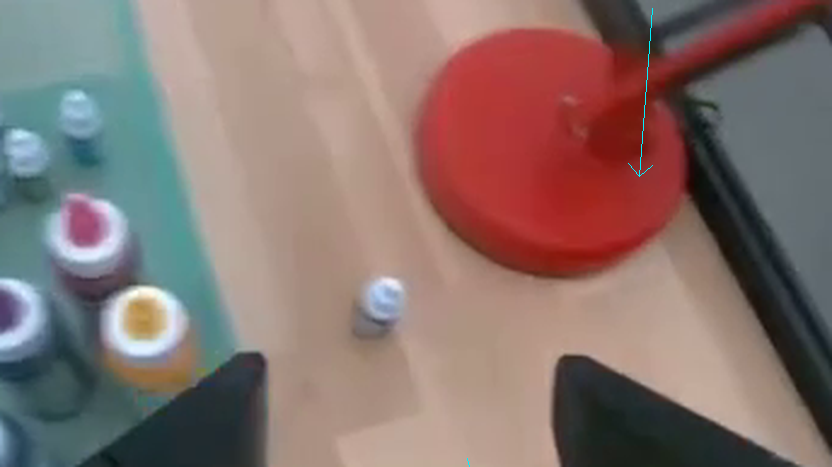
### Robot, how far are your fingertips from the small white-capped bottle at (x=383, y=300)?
The small white-capped bottle at (x=383, y=300) is located 9.8 inches from the end effector's fingertips.

